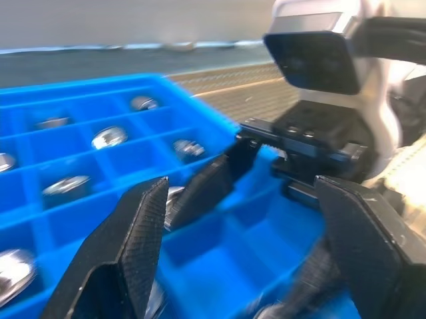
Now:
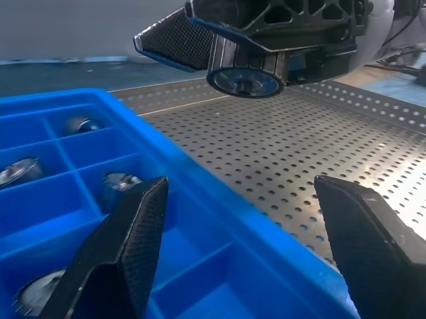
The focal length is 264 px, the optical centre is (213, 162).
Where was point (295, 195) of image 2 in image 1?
hidden
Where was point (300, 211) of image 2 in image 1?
hidden
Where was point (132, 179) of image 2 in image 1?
[193, 145]
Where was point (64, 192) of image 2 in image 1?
[144, 152]
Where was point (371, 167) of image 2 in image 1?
hidden
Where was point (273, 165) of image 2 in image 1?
hidden
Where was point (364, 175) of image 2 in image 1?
hidden
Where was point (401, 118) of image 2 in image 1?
hidden
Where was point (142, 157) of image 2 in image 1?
[198, 129]
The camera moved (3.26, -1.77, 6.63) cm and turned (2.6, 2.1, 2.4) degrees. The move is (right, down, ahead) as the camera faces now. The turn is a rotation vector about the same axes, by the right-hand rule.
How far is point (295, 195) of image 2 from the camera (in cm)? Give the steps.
Match in image 1: hidden, so can't triangulate
Estimated depth ~ 25.3 cm
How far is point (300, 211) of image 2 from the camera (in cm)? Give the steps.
Match in image 1: hidden, so can't triangulate
Estimated depth ~ 23.5 cm
